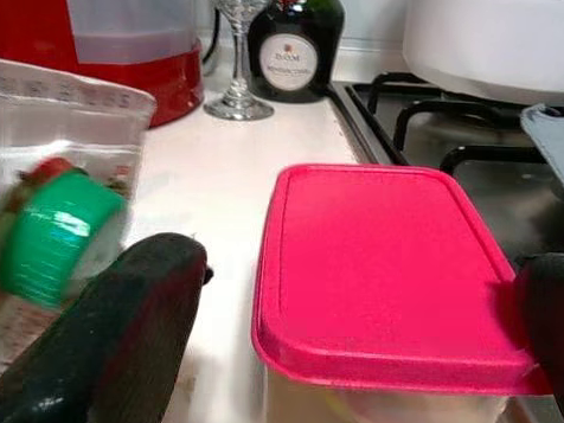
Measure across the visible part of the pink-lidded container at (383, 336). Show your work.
Real size ~ 5.6 cm
Opposite edges: (252, 336), (524, 336)
Size in pixels = 524 - 252 = 272 px
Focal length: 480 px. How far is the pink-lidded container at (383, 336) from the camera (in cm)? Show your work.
Depth = focal length * real size / size in pixels = 480 * 5.6 / 272 = 9.9 cm
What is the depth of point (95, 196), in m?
0.107
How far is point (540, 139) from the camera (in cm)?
27.2
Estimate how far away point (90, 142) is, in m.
0.114
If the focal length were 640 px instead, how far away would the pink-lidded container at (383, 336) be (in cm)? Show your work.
Depth = focal length * real size / size in pixels = 640 * 5.6 / 272 = 13.2 cm
